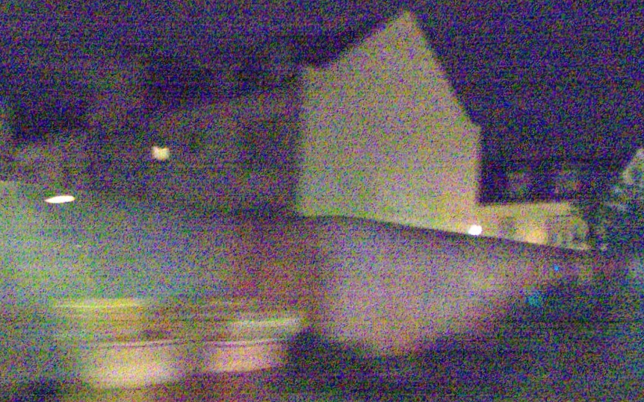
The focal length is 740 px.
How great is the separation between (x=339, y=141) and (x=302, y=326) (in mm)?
16518

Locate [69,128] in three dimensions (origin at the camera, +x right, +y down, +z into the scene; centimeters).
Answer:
(-1059, -295, 3071)

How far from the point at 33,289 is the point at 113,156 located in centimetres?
2380

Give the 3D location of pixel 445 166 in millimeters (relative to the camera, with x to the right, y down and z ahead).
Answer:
(4439, -1153, 27922)

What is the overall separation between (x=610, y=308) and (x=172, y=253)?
5813mm

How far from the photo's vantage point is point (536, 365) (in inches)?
327

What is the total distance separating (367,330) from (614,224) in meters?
15.9

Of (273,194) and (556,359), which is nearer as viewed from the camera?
(556,359)

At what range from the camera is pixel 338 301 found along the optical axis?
277 inches

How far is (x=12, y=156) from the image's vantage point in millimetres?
34747

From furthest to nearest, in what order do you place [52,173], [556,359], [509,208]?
[509,208] > [52,173] > [556,359]

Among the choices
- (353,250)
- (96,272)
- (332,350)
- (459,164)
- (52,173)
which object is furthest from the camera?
(52,173)

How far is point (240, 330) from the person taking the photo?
5.13 meters

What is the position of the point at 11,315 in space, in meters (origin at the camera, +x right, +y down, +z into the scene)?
(-2.28, 0.80, 5.21)

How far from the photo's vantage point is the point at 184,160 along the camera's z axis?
26.0 m

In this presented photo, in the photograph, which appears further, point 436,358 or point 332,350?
point 436,358

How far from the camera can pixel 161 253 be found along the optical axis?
20.6 ft

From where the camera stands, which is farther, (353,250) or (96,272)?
(353,250)

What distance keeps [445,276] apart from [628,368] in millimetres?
2971

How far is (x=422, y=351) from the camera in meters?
8.00

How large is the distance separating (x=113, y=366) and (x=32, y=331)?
1151mm

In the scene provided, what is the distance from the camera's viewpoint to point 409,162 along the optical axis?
26.2 metres

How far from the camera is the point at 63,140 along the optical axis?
103 feet
